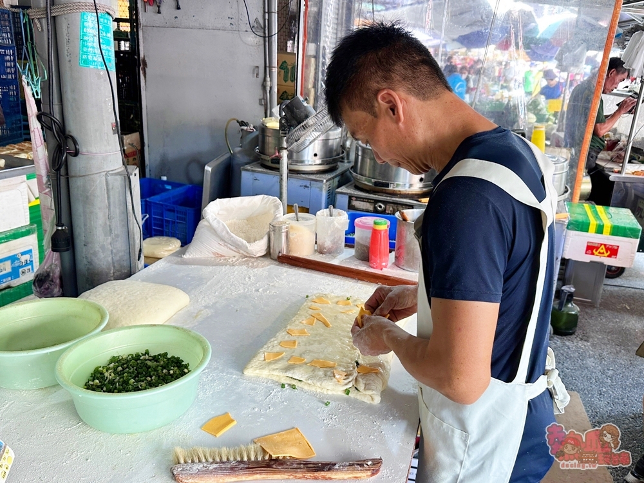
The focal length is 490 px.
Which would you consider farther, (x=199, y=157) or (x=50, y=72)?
(x=199, y=157)

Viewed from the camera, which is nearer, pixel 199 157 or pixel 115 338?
pixel 115 338

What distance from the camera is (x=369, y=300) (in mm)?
1627

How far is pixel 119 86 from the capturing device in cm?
529

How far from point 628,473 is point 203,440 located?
7.25ft

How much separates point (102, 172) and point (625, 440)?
291 centimetres

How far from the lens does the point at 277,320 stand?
5.82ft

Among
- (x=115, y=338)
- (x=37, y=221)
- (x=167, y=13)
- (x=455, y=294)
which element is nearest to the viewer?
(x=455, y=294)

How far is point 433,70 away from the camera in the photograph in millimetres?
1070

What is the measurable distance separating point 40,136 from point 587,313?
3.98m

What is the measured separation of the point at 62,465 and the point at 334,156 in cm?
296

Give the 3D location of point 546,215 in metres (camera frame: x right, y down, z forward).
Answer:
(0.45, -0.05, 0.98)

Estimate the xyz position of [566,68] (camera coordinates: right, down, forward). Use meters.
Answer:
(1.80, -1.27, 3.61)

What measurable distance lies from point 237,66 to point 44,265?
321 cm

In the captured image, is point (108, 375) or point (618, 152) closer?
point (108, 375)

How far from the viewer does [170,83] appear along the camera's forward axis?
495 centimetres

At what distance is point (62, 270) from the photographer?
206cm

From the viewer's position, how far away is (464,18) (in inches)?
148

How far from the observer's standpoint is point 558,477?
2.37 metres

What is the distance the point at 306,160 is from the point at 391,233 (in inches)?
47.2

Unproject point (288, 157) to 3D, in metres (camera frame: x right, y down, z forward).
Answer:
(-0.24, -0.62, 3.61)

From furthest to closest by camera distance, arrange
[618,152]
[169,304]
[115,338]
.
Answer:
1. [618,152]
2. [169,304]
3. [115,338]

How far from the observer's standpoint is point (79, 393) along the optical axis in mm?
1121
